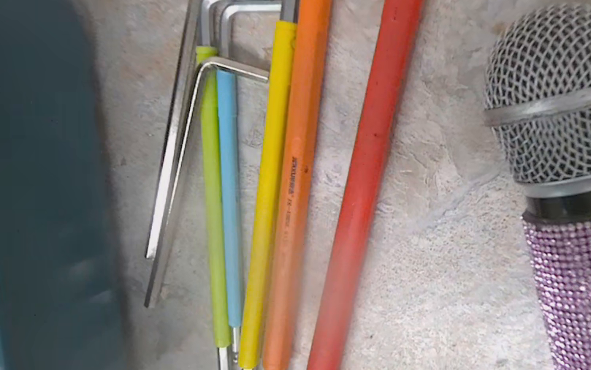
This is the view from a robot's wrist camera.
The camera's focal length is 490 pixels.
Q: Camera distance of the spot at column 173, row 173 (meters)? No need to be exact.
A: The depth is 0.24 m.
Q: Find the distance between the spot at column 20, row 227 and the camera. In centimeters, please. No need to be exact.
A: Depth: 21 cm.
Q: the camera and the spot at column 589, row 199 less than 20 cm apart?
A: yep
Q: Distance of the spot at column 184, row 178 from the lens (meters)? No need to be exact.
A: The spot at column 184, row 178 sits about 0.24 m away.
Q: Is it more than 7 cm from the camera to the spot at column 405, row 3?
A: yep
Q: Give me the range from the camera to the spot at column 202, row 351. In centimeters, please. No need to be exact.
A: 25 cm.
